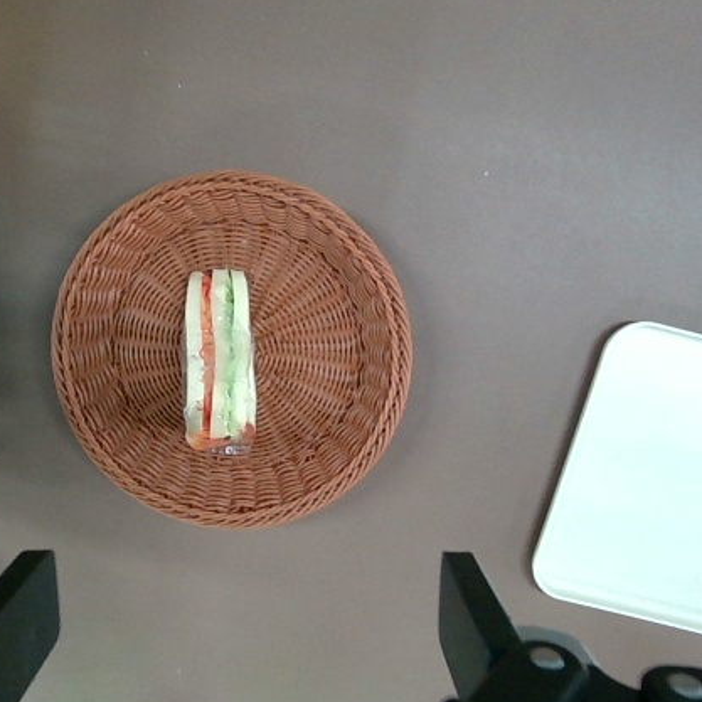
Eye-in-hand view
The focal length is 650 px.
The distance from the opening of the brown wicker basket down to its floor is 4.2 cm.
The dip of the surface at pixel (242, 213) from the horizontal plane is 40°.
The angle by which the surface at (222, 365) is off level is 40°.
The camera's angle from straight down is 10°.
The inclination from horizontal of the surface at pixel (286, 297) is 1°.
